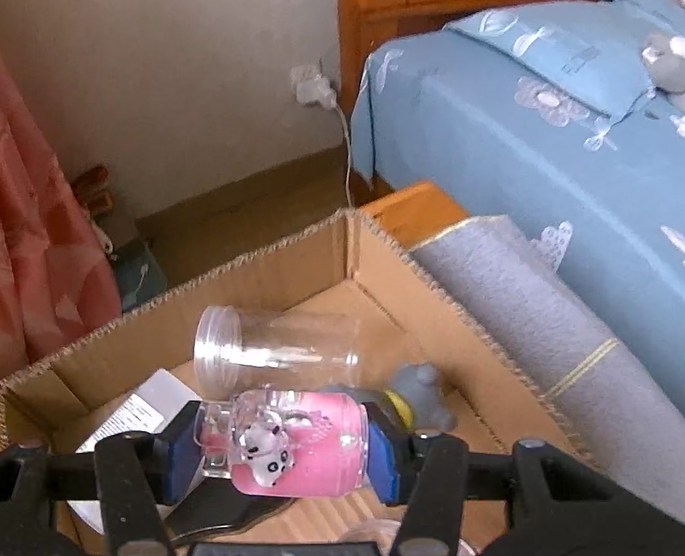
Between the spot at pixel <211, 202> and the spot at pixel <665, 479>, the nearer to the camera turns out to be the spot at pixel <665, 479>.
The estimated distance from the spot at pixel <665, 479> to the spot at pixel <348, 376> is 0.237 m.
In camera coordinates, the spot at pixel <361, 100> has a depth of 0.990 m.
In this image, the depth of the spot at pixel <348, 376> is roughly 0.255 m.
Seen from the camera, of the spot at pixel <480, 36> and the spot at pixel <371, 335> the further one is the spot at pixel <480, 36>.
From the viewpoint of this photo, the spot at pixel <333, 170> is 1.331 m away.
